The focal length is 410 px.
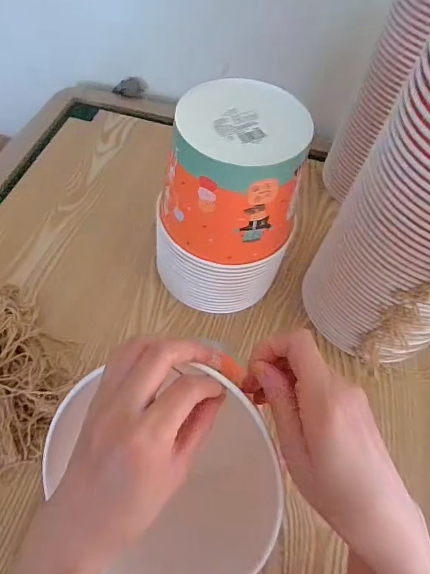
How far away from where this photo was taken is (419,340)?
0.456m

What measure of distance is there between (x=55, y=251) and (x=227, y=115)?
311mm

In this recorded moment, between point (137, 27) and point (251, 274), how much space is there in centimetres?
89.2

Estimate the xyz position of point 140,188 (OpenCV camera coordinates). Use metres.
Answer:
(-0.117, -0.154, 0.616)

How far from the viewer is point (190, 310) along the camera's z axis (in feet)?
1.740

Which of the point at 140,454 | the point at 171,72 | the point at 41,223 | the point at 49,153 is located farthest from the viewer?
the point at 171,72

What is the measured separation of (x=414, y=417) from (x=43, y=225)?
530 mm

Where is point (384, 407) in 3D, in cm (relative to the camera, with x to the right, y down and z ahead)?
(19.0, 13.3, 49.9)

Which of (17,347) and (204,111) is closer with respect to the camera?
(204,111)

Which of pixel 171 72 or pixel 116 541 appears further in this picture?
pixel 171 72

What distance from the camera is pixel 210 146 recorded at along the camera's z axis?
0.353 meters

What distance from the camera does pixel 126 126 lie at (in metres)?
0.685

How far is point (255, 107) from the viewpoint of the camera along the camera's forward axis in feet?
1.277

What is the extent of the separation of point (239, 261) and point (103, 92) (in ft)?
1.721

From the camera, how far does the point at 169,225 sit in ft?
1.442

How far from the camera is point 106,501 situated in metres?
0.232

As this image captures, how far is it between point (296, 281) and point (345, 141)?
234 millimetres

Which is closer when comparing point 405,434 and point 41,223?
point 405,434

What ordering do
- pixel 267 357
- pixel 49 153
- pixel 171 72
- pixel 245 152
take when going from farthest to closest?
pixel 171 72 → pixel 49 153 → pixel 245 152 → pixel 267 357

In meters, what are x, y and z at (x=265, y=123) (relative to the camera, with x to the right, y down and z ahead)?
(0.048, -0.157, 0.380)

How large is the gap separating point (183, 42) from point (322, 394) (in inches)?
42.64

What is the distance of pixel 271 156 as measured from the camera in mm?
356

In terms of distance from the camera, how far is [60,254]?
0.550 metres
